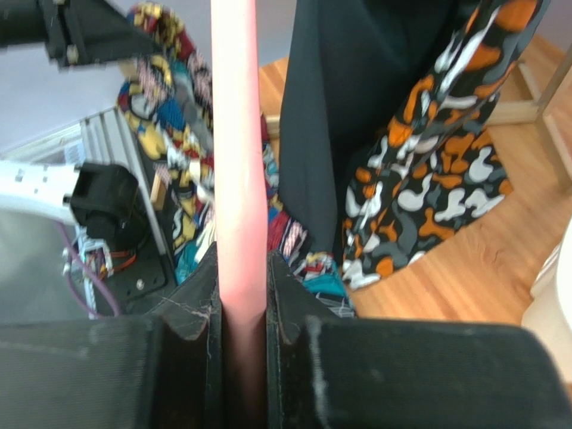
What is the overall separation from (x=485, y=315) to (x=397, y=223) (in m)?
0.153

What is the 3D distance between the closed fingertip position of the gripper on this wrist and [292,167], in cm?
26.9

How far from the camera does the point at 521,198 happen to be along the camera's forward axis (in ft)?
1.835

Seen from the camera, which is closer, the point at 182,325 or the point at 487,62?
the point at 182,325

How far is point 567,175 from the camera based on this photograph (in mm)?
553

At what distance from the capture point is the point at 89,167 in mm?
458

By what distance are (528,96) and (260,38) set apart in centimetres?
47.0

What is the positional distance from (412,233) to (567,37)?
1.501 feet

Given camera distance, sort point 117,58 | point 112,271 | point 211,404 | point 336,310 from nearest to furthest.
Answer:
point 211,404 < point 117,58 < point 336,310 < point 112,271

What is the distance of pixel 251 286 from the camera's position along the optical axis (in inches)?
3.34

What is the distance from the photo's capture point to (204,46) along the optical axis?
2.343ft

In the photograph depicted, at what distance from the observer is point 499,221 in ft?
1.789

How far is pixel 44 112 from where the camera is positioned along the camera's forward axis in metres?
0.687

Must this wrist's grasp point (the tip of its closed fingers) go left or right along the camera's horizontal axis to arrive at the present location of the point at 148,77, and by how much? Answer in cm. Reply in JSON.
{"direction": "left", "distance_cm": 12.6}

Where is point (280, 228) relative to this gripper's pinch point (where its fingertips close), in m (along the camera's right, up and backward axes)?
(0.007, 0.000, -0.325)

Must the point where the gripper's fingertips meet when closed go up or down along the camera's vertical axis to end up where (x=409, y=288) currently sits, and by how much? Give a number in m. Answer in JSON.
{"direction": "down", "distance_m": 0.078}

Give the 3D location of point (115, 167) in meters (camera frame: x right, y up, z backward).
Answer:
(-0.216, 0.059, -0.470)

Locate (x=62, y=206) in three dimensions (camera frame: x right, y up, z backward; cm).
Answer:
(-26.8, 1.0, -43.7)

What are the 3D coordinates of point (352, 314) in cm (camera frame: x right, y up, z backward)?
(7.7, -11.7, -46.1)

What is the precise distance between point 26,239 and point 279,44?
0.589 m

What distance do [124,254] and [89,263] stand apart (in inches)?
2.44

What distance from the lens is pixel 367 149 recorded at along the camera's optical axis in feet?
1.489

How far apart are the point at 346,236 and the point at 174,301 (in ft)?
1.360

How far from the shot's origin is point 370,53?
1.168 feet

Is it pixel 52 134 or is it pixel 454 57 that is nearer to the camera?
pixel 454 57

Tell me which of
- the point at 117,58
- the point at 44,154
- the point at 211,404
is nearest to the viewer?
the point at 211,404

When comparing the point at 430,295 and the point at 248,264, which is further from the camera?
the point at 430,295
